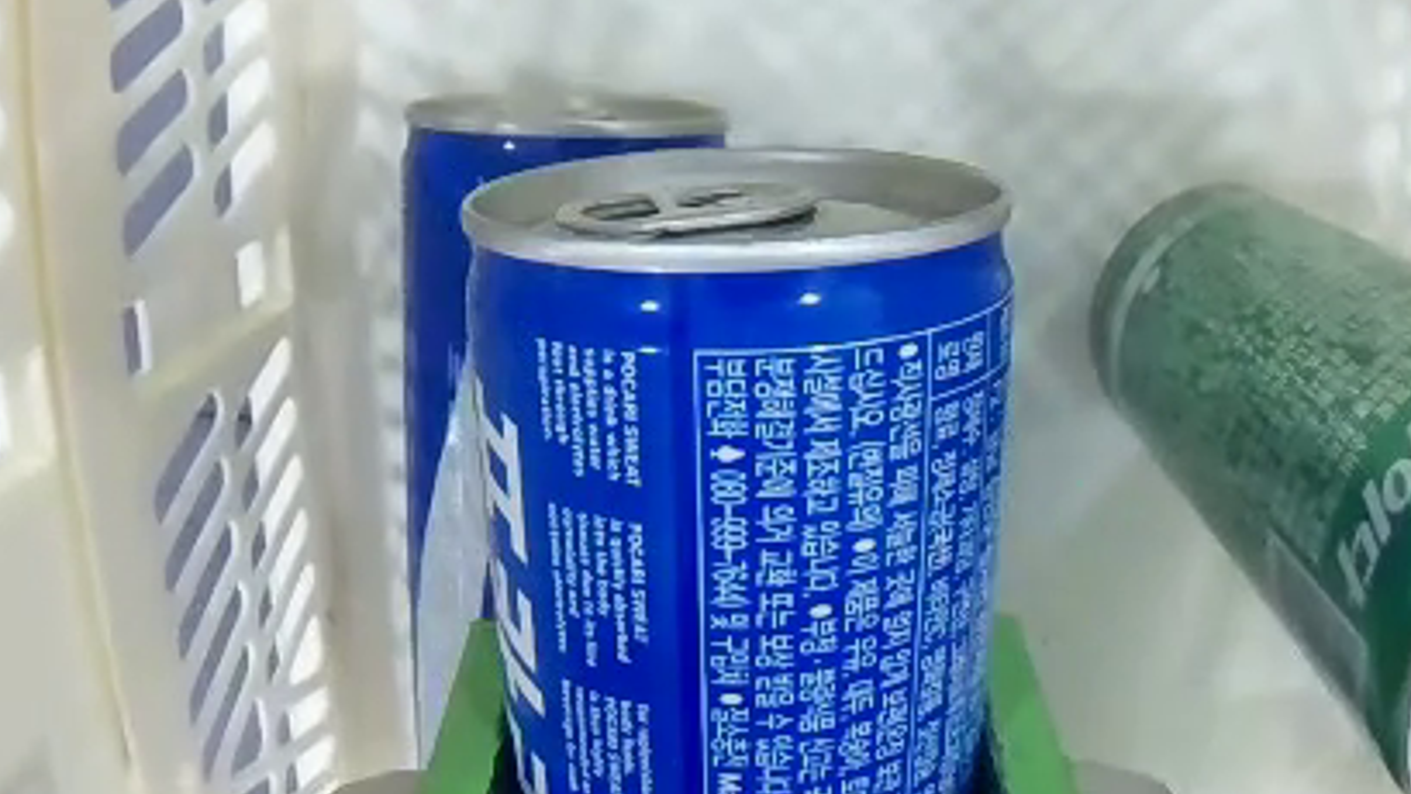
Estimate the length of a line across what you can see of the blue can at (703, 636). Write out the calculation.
Real size: about 4.5 cm
Edges: (504, 644), (987, 626)
Apparent size = sqrt((987 - 504)^2 + (644 - 626)^2) = 483 px
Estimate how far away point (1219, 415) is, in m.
0.153
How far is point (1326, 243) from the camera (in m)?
0.161
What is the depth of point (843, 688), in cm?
10.4
